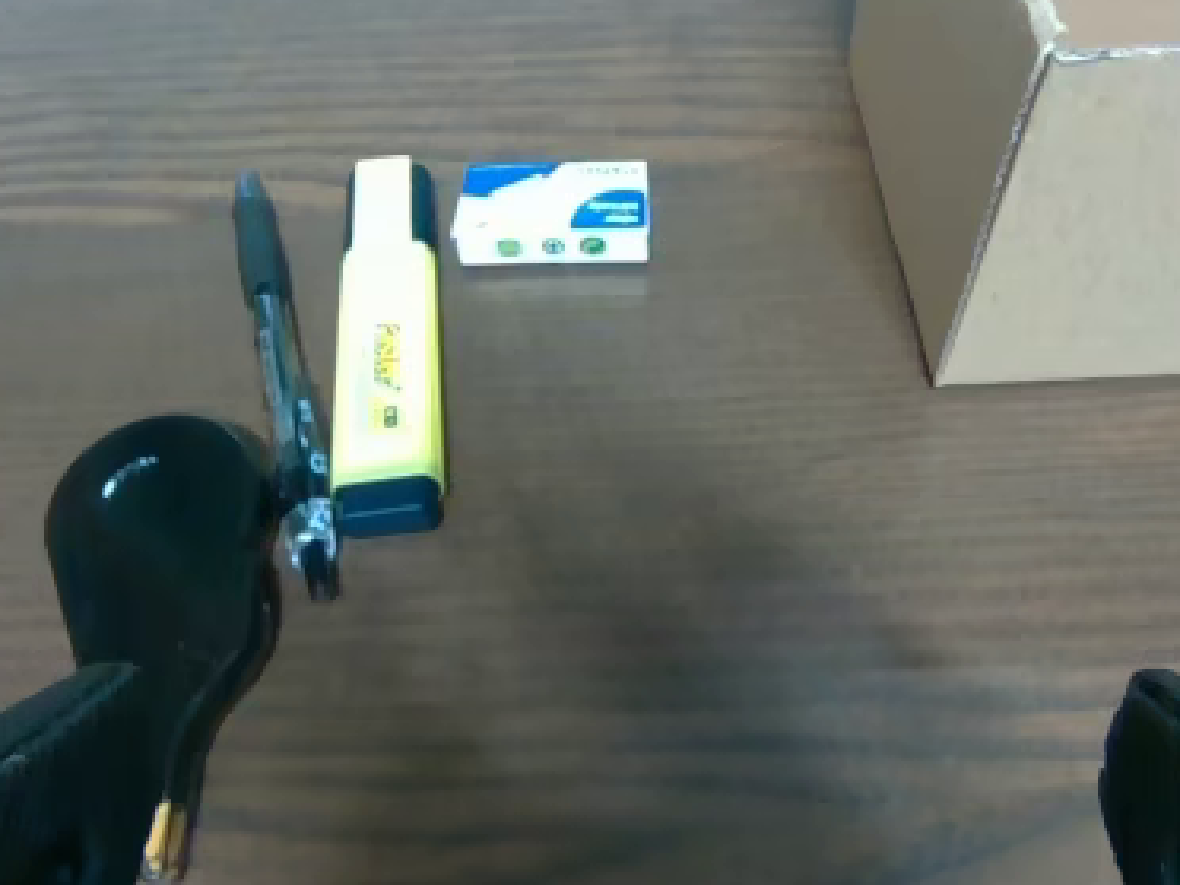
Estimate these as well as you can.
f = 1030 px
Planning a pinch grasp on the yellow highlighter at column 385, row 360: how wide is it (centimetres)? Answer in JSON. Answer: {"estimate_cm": 2.5}
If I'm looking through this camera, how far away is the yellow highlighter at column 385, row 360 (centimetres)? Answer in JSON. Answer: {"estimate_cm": 24.9}
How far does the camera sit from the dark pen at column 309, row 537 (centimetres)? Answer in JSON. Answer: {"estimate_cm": 22.5}
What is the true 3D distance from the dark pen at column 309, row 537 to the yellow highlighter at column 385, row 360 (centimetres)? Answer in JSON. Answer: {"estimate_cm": 4.7}
